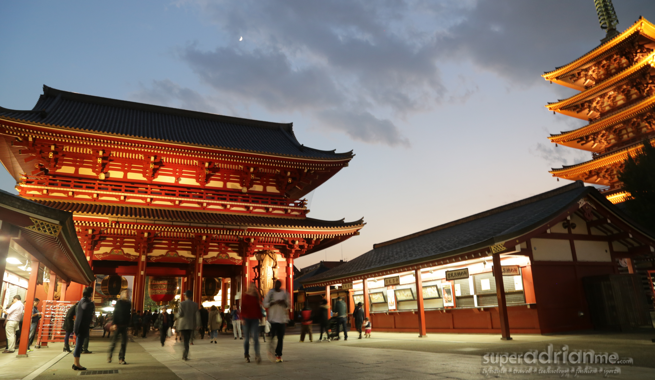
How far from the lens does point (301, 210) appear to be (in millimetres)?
21703

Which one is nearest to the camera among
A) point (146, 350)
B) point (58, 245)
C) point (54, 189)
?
point (58, 245)

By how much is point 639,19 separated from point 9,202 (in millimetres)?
31912

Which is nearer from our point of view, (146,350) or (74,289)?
(146,350)

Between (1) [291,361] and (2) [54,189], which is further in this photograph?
(2) [54,189]

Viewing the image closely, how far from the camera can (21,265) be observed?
13.3 meters

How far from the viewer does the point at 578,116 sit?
30.8 m

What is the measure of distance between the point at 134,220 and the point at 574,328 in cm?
1677

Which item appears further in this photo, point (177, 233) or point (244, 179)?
point (244, 179)

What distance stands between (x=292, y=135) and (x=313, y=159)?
26.1ft

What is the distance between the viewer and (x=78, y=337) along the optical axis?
8.05m

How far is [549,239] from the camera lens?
1335 cm

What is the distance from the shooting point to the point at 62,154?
18.3m

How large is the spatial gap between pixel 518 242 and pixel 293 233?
10.7 meters

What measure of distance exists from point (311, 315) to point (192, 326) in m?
5.95

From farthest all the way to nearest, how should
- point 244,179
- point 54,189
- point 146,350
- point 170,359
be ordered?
1. point 244,179
2. point 54,189
3. point 146,350
4. point 170,359

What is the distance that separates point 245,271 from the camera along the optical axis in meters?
19.9

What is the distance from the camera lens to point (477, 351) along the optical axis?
9.20 m

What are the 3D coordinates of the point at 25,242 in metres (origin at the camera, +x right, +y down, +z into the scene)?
(-6.05, 1.05, 7.99)

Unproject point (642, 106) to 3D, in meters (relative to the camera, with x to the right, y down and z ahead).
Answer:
(19.51, -5.15, 24.66)

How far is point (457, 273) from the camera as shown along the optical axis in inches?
556

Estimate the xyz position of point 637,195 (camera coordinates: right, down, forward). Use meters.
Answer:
(13.97, 0.23, 17.97)

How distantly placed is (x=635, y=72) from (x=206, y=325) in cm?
2973
